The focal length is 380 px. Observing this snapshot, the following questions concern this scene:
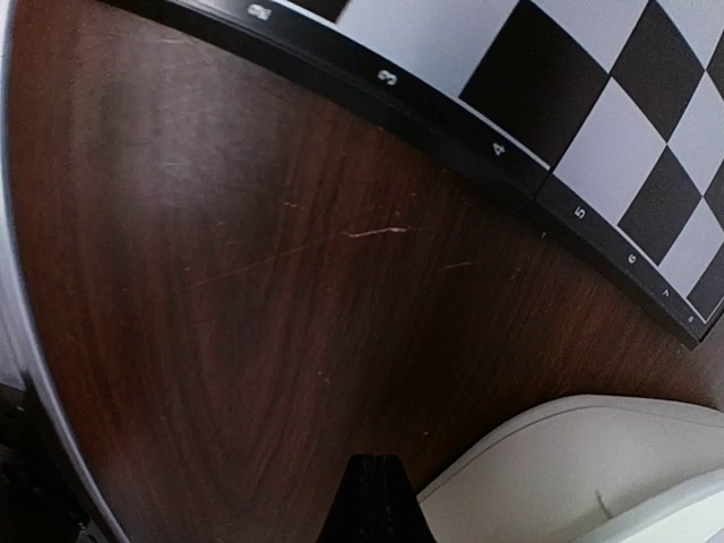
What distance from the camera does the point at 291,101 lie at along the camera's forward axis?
8.9cm

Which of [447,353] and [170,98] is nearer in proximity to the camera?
[170,98]

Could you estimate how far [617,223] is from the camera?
4.06 inches

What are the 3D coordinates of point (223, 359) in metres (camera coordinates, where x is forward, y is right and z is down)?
(0.123, -0.050, 0.031)

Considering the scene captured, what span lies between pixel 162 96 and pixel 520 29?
0.297 feet

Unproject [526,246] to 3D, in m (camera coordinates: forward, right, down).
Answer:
(0.116, 0.051, -0.007)

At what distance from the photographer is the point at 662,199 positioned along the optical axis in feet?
0.33

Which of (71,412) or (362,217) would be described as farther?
(71,412)

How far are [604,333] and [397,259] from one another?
0.10m

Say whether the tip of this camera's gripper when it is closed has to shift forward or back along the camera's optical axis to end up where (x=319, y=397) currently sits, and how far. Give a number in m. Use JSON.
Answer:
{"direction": "forward", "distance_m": 0.044}

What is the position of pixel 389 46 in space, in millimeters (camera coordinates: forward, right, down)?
(75, 5, -49)

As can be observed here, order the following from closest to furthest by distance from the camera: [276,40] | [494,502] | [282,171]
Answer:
[276,40] < [282,171] < [494,502]

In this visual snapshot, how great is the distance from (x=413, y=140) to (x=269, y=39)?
0.04m

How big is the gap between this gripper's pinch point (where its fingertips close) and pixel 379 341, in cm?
4.6

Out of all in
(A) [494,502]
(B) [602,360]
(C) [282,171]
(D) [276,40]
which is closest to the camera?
(D) [276,40]

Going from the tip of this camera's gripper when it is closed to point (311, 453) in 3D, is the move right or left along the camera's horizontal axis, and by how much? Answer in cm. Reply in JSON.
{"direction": "left", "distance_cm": 2.6}

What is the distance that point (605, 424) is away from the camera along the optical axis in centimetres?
12.3

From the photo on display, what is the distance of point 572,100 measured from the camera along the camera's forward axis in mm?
82

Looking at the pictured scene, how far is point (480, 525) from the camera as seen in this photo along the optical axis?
0.378 feet

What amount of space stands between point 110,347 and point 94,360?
0.041 feet

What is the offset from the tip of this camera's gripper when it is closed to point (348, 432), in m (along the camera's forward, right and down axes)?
(0.055, -0.009, 0.012)

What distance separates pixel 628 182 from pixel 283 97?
0.10 meters

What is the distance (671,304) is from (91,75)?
0.712 ft

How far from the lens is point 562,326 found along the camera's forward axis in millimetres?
134

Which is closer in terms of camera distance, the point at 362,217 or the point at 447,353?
the point at 362,217

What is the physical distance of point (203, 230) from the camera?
102mm

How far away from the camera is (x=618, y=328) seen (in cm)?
14.0
